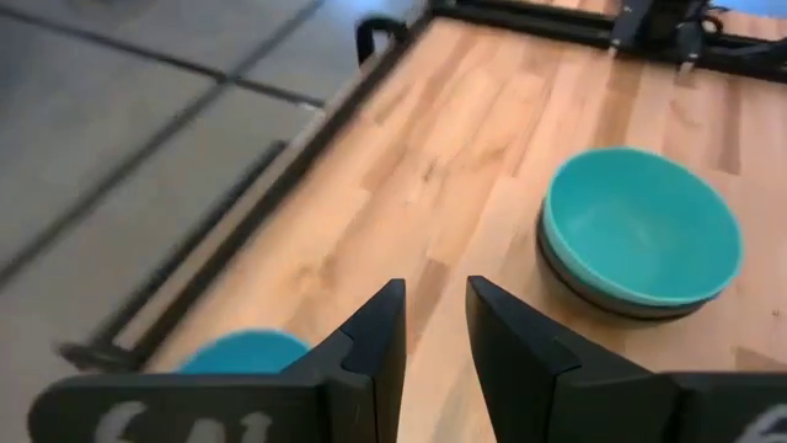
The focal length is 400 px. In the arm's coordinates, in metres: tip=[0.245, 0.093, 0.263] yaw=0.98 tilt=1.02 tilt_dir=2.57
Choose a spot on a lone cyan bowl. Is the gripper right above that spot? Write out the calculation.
Lone cyan bowl: pixel (240, 353)
Going straight down, the gripper lands: below the image
Error right in the image: about -0.142 m
Error up in the image: about 0.063 m
Image right, in the arm's axes = (cos(yaw), sin(yaw)) = (cos(0.98), sin(0.98)) = (0.557, 0.830)
Image up, in the arm's axes = (-sin(yaw), cos(yaw)) = (-0.830, 0.557)
Move = error right * image right + error up * image up = -0.142 * (0.557, 0.830) + 0.063 * (-0.830, 0.557) = (-0.131, -0.083) m
Goal = tip + move = (0.245, 0.093) + (-0.131, -0.083) = (0.114, 0.010) m
Length of the move = sqrt((-0.131)^2 + (-0.083)^2) = 0.155 m
Lined up (within 0.02 m)? 0.155 >= 0.02, so no
